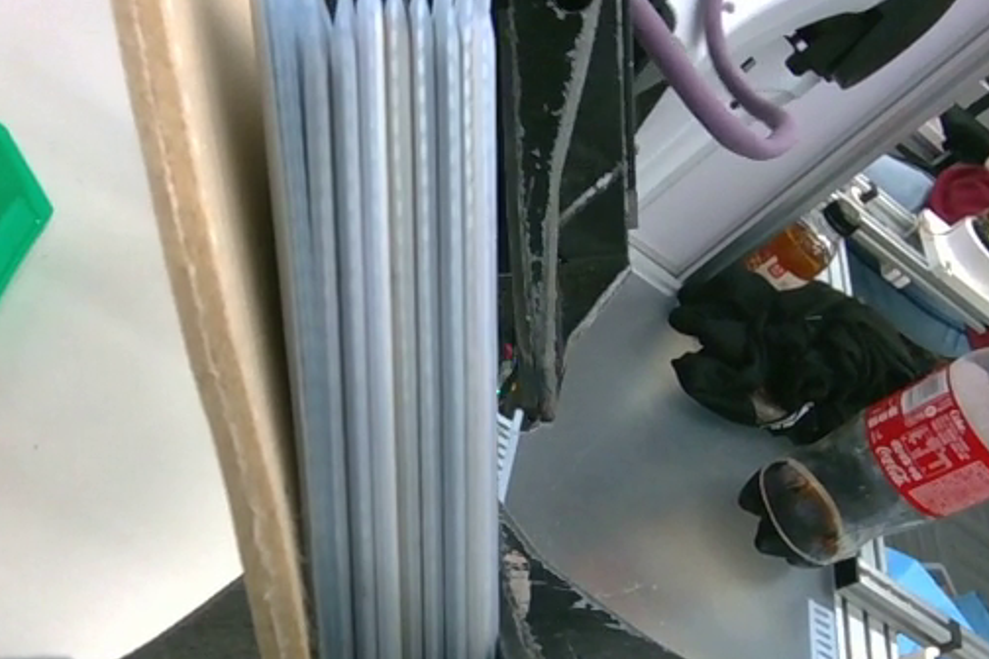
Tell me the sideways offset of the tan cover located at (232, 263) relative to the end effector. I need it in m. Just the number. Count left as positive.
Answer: 0.014
